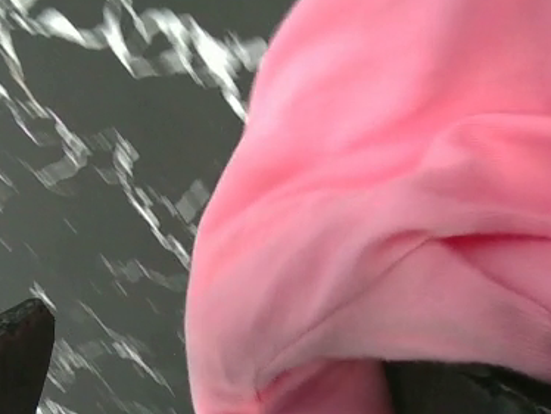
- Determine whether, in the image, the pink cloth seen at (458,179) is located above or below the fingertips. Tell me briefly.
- The pink cloth seen at (458,179) appears above the fingertips in the image.
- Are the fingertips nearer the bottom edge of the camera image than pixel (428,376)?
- No.
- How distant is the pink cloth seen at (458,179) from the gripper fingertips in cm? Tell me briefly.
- 7.0cm from the fingertips.
